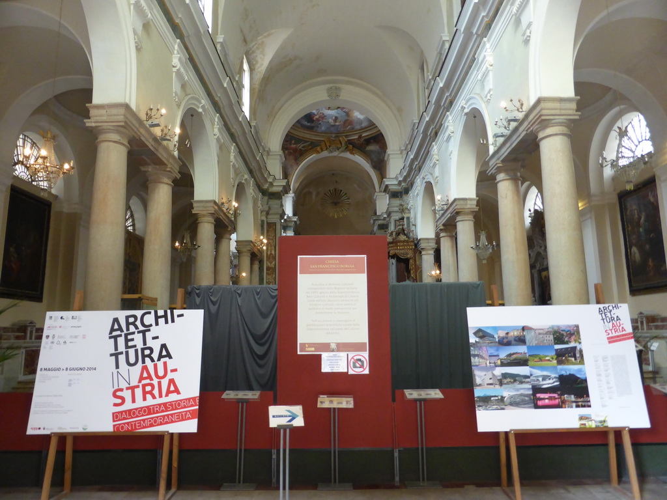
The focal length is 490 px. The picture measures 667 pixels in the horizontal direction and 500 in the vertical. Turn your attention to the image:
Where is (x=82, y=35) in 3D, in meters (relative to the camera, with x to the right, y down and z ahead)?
(-3.87, -3.30, 7.53)

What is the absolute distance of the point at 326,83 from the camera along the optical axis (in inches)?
882

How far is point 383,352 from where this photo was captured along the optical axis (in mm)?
5164

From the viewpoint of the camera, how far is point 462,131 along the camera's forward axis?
11.9 meters

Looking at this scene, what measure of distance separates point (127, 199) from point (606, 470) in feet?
50.6

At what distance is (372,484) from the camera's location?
522 centimetres

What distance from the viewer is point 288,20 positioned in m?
17.0

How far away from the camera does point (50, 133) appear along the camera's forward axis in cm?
712

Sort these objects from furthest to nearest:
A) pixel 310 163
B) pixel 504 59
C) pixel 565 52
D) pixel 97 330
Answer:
pixel 310 163, pixel 504 59, pixel 565 52, pixel 97 330

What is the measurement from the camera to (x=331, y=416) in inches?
206

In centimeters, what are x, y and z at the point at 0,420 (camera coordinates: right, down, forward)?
(-356, 183, 524)

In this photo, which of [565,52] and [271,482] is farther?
[565,52]

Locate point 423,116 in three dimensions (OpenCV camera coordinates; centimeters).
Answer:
(291, -432, 1577)

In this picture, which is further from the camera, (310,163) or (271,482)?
(310,163)

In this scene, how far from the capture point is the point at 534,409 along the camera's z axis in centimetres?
483

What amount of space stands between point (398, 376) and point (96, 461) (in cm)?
423

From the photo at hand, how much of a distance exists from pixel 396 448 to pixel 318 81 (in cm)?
1958

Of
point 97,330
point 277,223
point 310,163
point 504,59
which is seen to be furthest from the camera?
point 310,163

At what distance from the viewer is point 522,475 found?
5.27 metres

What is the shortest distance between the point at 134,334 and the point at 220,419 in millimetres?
1333

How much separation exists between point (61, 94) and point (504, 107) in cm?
950

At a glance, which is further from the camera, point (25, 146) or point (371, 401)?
point (25, 146)

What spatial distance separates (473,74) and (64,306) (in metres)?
11.2
